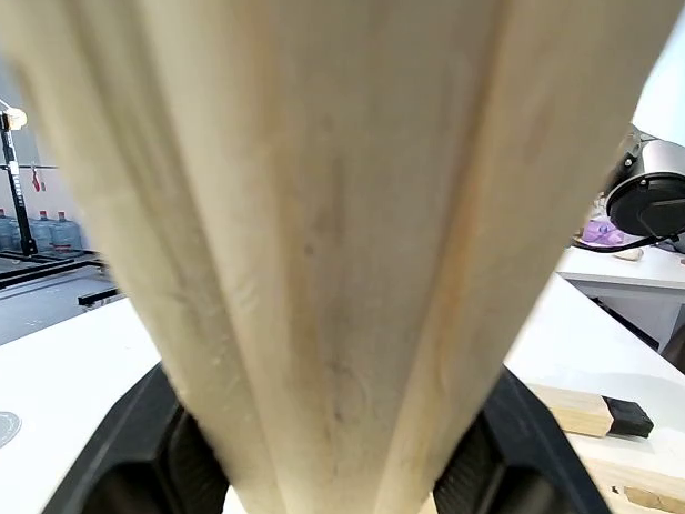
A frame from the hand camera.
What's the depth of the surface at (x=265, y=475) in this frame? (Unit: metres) 0.060 metres
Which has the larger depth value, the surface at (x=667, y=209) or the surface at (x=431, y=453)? the surface at (x=667, y=209)
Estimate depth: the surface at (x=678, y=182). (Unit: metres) 0.295 metres
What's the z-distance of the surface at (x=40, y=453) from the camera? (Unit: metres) 0.207 metres
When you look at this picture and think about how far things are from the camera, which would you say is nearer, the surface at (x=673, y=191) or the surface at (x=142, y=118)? the surface at (x=142, y=118)
